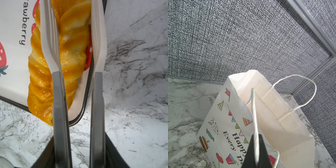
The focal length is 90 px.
Before approaching the strawberry tray at (9, 29), how far must I move horizontally and vertically to be lined up? Reply in plain English.
Move the gripper 15.7 cm left and 8.9 cm up.
What's the approach distance from the fingertips to the long ridged fake bread at (73, 43)? Reply in plain English.
7.7 cm from the fingertips.
how far forward along the gripper's pointing direction is the strawberry tray at (9, 29) relative to the finger tips
Reply in plain English.
About 17.4 cm.
Looking at this wrist-camera photo, should the end effector go up or down to be pointed right at the long ridged fake bread at (73, 43)? Reply in plain English.
Up.
How far to the left or right of where the gripper is pointing is the long ridged fake bread at (73, 43)? Reply in plain English.
Something like 0.9 cm left.
